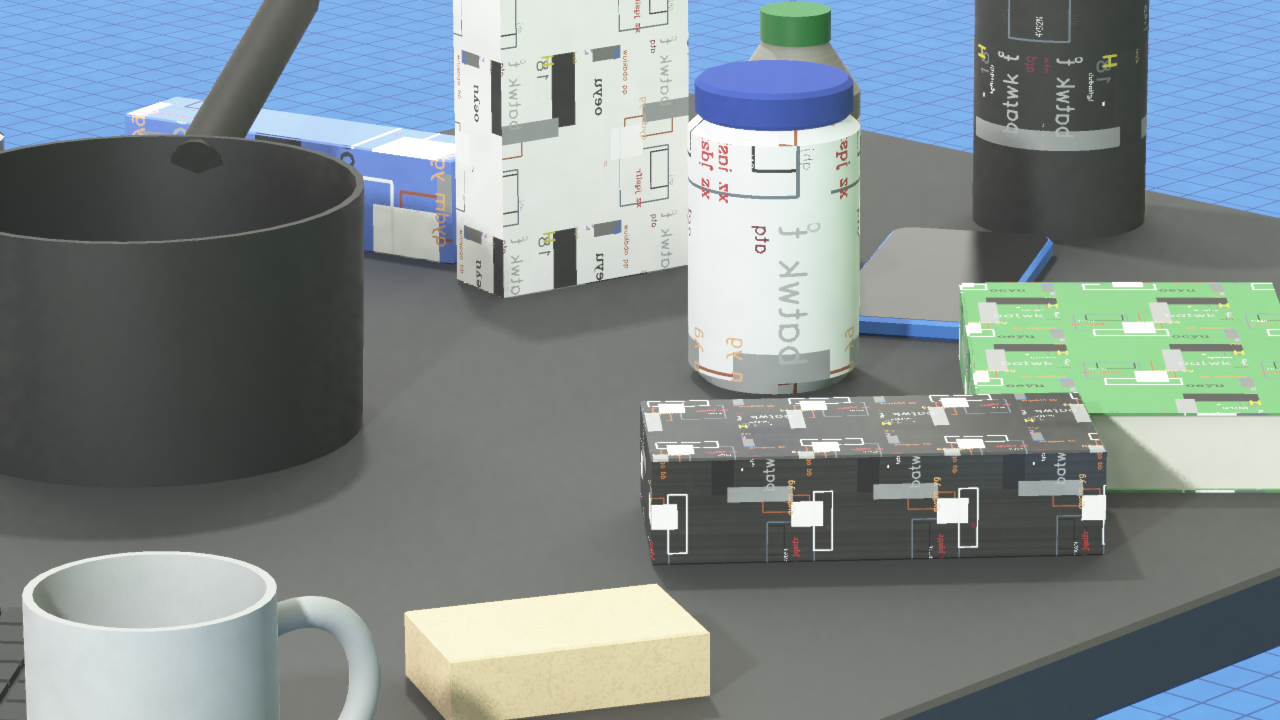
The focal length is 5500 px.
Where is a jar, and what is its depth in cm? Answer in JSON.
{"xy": [773, 227], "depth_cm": 214.6}
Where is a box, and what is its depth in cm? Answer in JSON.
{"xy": [557, 654], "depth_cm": 180.7}
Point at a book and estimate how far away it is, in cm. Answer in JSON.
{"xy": [1143, 373], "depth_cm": 208.6}
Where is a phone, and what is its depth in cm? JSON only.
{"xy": [934, 275], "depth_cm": 231.0}
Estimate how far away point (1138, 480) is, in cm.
204.5
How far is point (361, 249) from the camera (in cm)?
210.9
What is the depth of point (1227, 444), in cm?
204.1
